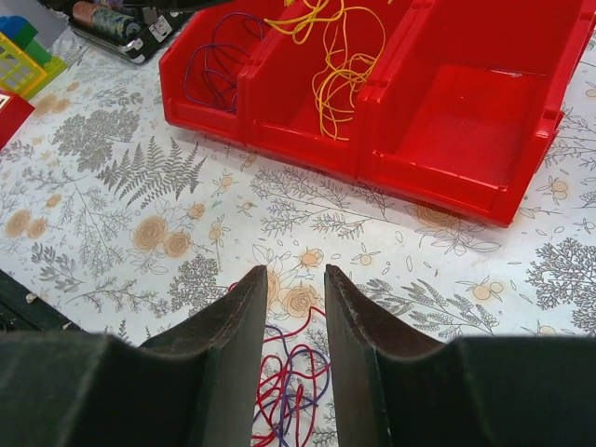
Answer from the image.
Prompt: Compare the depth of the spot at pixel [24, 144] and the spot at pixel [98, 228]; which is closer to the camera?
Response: the spot at pixel [98, 228]

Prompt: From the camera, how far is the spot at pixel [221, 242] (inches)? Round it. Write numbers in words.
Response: fourteen inches

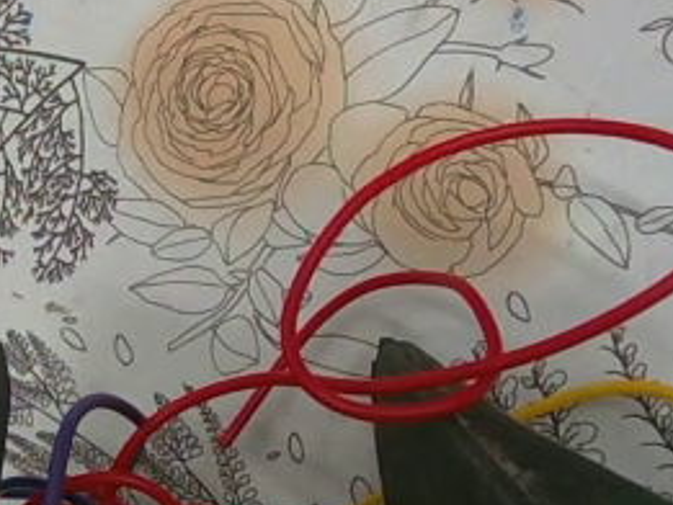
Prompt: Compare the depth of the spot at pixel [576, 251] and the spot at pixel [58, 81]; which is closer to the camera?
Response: the spot at pixel [576, 251]

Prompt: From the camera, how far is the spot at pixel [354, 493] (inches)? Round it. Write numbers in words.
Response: six inches

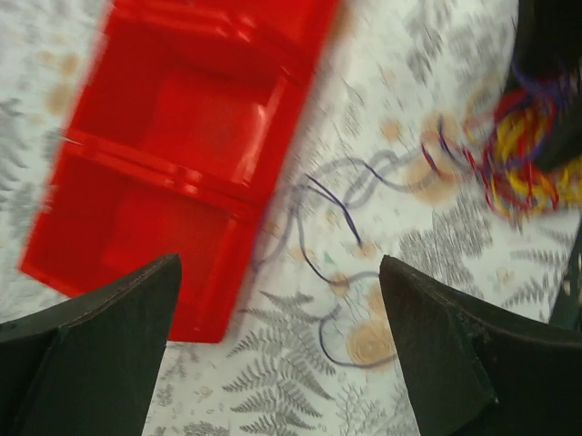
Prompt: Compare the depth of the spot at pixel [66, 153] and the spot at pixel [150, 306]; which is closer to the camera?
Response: the spot at pixel [150, 306]

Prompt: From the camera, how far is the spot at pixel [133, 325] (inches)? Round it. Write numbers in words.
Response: four inches

